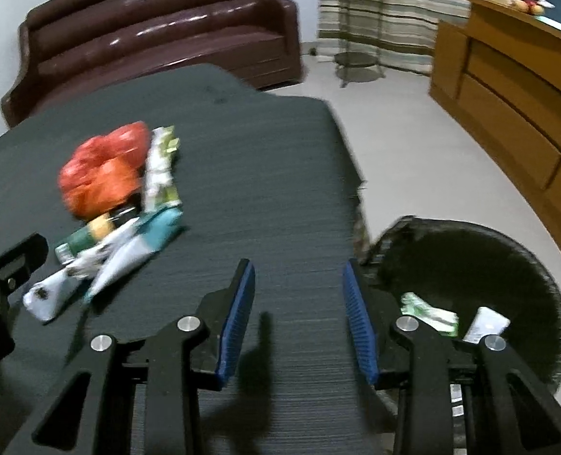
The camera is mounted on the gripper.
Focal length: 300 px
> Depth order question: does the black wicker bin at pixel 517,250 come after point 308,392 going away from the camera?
Yes
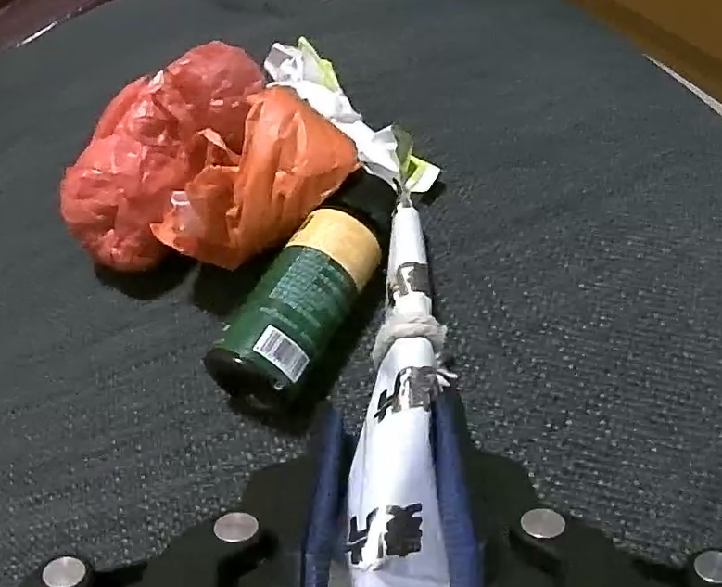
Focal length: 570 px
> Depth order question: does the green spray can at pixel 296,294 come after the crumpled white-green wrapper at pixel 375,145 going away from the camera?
No
